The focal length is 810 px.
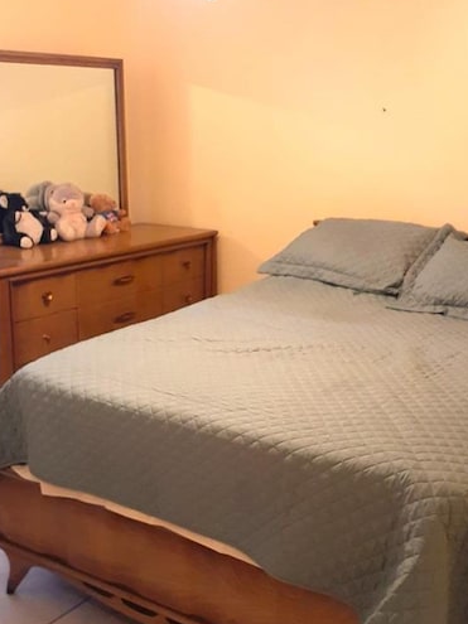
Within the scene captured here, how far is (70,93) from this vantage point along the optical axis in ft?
12.5

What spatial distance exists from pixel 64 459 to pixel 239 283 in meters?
2.02

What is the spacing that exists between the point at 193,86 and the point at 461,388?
2.39 m

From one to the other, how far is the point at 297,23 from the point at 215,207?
948mm

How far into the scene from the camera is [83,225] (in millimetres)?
3708

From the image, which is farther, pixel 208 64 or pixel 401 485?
pixel 208 64

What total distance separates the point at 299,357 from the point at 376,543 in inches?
32.4

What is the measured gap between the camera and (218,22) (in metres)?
3.81

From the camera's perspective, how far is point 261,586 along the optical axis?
1.85m

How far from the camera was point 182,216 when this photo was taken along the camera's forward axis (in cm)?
413

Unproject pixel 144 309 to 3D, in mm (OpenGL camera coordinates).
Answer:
(-404, 10, -3675)

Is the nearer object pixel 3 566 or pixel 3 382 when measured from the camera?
pixel 3 566

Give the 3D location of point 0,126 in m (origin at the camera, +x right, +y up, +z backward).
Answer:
(-0.99, 0.79, -3.50)

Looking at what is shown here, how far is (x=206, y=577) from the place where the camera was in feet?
6.40

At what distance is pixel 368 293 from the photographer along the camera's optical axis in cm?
311

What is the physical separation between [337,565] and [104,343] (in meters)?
1.09

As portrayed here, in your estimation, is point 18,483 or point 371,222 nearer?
point 18,483

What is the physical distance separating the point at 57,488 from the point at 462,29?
2.33 metres

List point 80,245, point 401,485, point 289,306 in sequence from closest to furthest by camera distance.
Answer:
point 401,485
point 289,306
point 80,245

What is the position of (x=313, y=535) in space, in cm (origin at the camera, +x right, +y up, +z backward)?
(17, -48, -171)

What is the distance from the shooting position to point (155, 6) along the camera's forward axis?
157 inches

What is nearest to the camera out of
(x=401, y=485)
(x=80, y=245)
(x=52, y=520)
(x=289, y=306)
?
(x=401, y=485)

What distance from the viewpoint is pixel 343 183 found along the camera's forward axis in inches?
141
